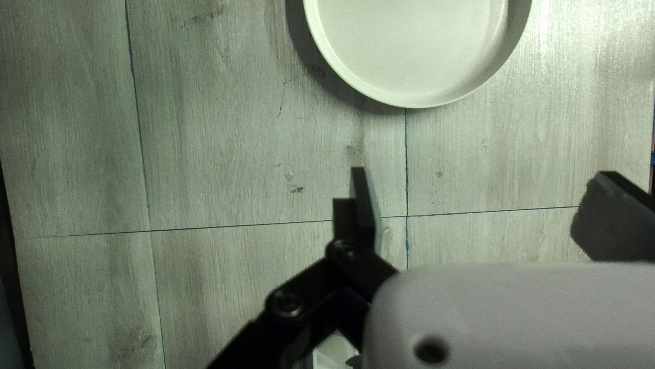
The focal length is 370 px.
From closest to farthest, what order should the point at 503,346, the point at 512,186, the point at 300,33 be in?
the point at 503,346, the point at 300,33, the point at 512,186

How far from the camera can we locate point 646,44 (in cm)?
43.7

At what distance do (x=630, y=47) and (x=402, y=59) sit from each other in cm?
27.7

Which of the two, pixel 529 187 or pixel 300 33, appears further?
pixel 529 187

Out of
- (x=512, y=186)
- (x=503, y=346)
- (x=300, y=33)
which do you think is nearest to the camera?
(x=503, y=346)

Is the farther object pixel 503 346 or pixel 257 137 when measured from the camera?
pixel 257 137

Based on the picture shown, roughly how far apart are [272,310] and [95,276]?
17.41 inches

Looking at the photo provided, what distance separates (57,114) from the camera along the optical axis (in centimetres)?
41.4

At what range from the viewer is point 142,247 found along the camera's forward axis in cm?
43.9

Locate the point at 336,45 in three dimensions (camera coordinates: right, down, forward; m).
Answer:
(0.013, -0.156, 0.414)

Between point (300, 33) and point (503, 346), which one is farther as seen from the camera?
point (300, 33)

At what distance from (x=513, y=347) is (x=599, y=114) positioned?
0.497 metres

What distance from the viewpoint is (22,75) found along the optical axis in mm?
407

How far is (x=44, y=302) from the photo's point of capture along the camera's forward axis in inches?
17.41

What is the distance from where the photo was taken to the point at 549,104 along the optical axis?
440mm

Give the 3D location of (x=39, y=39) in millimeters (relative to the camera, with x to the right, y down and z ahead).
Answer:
(-313, -159, 403)

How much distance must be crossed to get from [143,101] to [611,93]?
55.2 centimetres

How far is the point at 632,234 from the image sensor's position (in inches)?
4.79

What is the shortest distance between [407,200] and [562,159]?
0.197 meters

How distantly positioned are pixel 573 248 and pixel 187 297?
48.4cm

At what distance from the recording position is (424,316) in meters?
0.071

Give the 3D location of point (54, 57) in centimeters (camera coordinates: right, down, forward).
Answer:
(-29.9, -14.0, 40.6)

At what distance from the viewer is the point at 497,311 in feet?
0.233
